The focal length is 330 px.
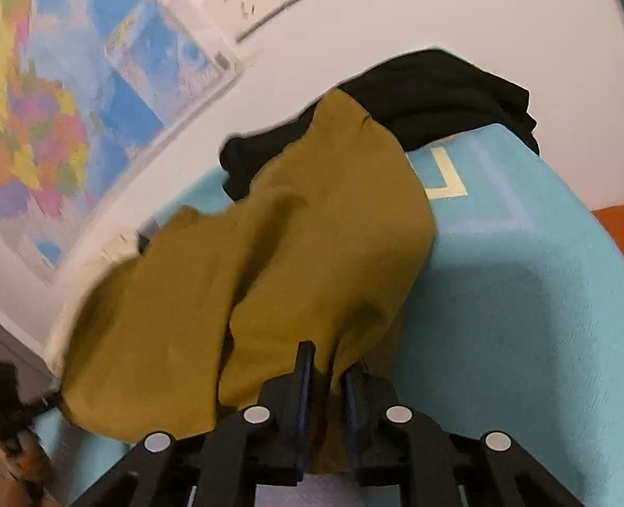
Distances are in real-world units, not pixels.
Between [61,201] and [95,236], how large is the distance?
12.3cm

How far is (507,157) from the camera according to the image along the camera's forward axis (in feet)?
0.61

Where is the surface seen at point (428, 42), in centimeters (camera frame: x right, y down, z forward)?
(14.2, -27.2, 32.7)

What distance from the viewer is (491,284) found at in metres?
0.14

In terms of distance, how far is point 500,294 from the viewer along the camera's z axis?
0.433ft

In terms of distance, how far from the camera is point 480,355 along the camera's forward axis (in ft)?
0.40

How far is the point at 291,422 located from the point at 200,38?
1.505 feet

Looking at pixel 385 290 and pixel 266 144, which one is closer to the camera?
pixel 385 290

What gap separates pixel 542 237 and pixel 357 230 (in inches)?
3.83

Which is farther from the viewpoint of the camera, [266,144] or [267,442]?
[266,144]

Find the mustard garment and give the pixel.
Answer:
[301,253]

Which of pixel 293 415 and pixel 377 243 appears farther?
pixel 377 243

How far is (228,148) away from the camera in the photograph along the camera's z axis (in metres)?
0.41

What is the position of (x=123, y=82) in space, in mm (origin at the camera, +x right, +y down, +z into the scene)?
(-296, -272, 390)

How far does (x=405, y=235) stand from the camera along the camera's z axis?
14.6cm

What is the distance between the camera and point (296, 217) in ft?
0.61

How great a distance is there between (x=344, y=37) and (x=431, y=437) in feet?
1.38

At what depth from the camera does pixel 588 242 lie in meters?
0.12
